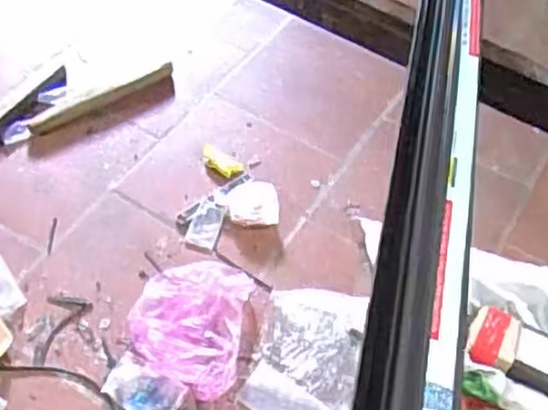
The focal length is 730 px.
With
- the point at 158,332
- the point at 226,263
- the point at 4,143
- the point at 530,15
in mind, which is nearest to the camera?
the point at 158,332

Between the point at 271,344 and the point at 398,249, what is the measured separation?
974mm

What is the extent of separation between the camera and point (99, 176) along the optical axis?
1678mm

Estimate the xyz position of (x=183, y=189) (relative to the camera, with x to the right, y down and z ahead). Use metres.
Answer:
(-0.209, -0.037, 1.665)

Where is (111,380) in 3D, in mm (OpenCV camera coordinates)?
(-312, 337, 1386)

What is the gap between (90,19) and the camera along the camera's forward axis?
2067mm

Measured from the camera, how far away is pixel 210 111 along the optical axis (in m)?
1.843

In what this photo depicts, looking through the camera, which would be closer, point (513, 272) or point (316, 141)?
point (513, 272)

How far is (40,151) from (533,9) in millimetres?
1475

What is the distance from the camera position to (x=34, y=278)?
1509 mm

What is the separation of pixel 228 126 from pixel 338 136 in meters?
0.286

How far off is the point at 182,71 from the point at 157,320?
2.517ft

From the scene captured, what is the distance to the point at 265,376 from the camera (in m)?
1.427

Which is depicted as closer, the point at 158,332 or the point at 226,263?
the point at 158,332

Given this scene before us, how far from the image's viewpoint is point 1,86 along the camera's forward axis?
1825 millimetres

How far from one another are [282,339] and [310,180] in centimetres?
43.6

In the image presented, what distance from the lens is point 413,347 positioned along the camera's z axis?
0.445 metres

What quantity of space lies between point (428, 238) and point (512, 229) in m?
1.276

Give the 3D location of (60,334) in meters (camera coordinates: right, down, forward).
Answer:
(-0.426, 0.258, 1.439)

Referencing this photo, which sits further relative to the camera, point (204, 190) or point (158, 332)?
point (204, 190)

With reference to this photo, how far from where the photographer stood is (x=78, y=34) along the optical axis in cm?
200.7

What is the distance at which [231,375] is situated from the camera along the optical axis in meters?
1.395

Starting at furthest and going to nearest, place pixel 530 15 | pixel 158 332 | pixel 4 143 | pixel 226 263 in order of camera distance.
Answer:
pixel 530 15 > pixel 4 143 > pixel 226 263 > pixel 158 332
